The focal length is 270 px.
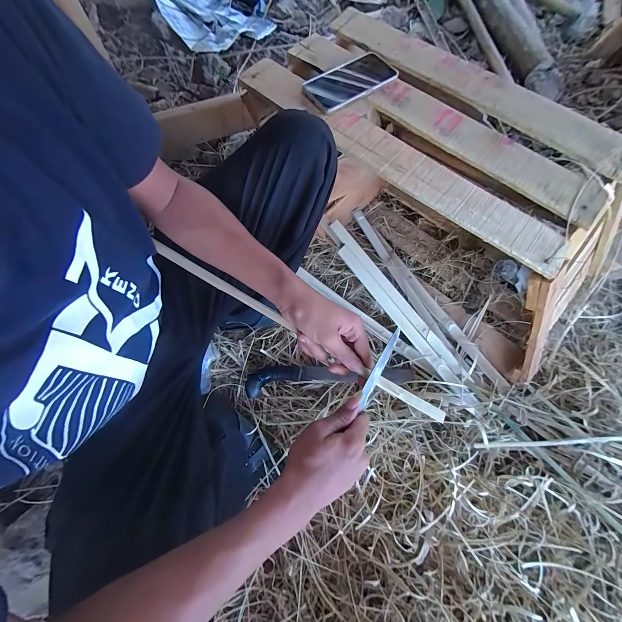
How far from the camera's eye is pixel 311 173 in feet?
1.123

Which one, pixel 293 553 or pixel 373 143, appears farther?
pixel 293 553

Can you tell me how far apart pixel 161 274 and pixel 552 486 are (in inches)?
30.72

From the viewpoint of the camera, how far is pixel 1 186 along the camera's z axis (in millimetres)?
148

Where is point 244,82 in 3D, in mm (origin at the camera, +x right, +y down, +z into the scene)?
(-117, -402, 474)

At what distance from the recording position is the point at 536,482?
1.612 feet

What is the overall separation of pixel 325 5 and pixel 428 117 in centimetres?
92.5

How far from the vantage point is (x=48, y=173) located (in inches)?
6.71

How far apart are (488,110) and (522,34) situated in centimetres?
78.9

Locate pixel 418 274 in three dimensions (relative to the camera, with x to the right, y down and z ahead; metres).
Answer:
(0.279, -0.094, 0.696)

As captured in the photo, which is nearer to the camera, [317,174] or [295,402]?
[317,174]

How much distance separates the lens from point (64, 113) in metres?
0.176

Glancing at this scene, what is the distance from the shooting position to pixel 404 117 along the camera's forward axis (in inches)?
18.22

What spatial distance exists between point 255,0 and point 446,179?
108.6 centimetres

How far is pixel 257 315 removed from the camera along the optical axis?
1.923ft

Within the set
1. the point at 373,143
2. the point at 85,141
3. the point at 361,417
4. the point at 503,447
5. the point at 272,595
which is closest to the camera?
the point at 85,141

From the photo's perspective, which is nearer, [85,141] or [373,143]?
[85,141]

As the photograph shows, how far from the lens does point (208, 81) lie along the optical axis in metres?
0.834

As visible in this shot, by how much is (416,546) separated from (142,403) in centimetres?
53.5

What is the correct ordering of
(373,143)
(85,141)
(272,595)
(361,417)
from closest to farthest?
1. (85,141)
2. (361,417)
3. (373,143)
4. (272,595)

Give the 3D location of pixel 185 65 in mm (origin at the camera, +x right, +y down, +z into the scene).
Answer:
(-392, -762, 837)

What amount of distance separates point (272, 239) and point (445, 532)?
603 millimetres

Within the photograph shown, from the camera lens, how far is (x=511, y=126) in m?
0.458
